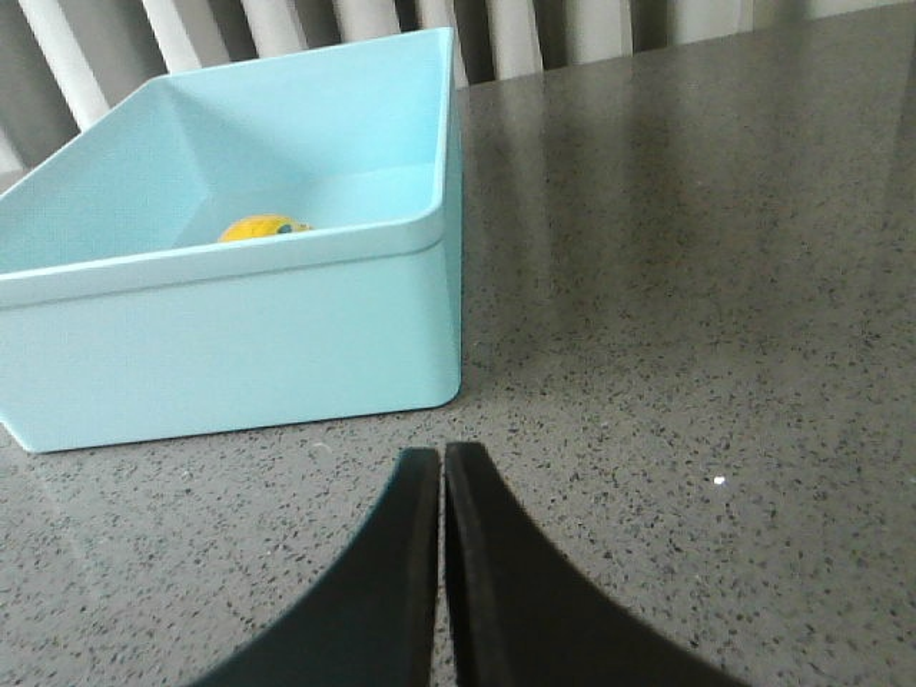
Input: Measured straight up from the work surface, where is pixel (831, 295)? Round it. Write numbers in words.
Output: Zero centimetres
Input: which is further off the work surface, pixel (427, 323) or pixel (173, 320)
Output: Pixel (173, 320)
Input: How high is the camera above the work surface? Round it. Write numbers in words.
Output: Twenty-two centimetres
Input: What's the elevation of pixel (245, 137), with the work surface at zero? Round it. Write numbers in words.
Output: Five centimetres
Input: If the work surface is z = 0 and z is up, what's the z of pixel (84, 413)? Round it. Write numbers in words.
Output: Three centimetres
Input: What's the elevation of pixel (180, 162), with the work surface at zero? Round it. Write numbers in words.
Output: Four centimetres
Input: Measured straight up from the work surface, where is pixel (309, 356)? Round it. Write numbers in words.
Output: Four centimetres
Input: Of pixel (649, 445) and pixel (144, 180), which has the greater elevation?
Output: Pixel (144, 180)
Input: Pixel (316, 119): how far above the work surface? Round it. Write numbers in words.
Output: Five centimetres
